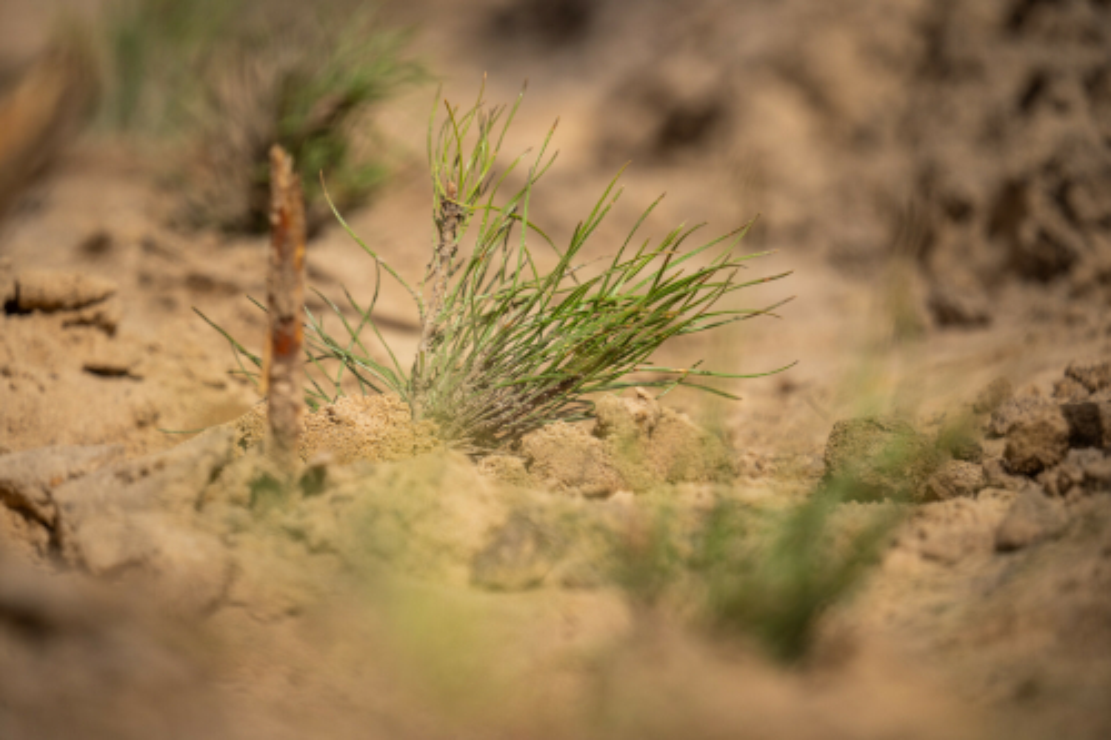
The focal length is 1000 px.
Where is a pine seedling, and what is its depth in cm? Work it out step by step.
Location: (527, 310)
Edge pixels: (234, 345), (785, 274)
Size in pixels = sqrt((785 - 234)^2 + (345 - 274)^2) = 556 px
Actual size: about 16.9 cm
Depth = focal length * actual size / size in pixels = 1000 * 16.9 / 556 = 30.4 cm
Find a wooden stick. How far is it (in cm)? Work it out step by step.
Location: (285, 310)
Edge pixels: (283, 465), (285, 152)
Size in pixels = sqrt((285 - 283)^2 + (465 - 152)^2) = 313 px
Actual size: about 7.5 cm
Depth = focal length * actual size / size in pixels = 1000 * 7.5 / 313 = 24.0 cm
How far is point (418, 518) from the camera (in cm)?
24.4
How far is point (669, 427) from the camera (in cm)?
31.4
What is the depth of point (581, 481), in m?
0.292
